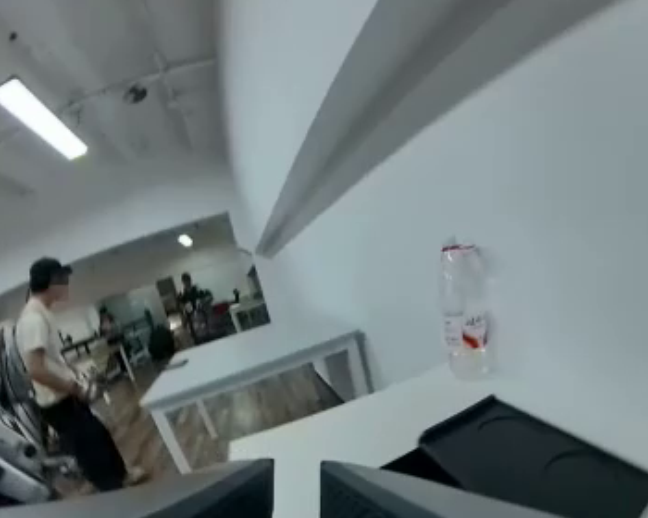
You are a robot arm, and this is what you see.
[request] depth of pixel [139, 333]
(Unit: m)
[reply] Around 3.775 m
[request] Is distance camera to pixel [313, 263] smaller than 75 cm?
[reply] No
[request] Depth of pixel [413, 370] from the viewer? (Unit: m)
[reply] Around 0.870 m
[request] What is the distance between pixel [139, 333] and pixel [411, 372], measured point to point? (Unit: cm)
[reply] Around 439.5 cm
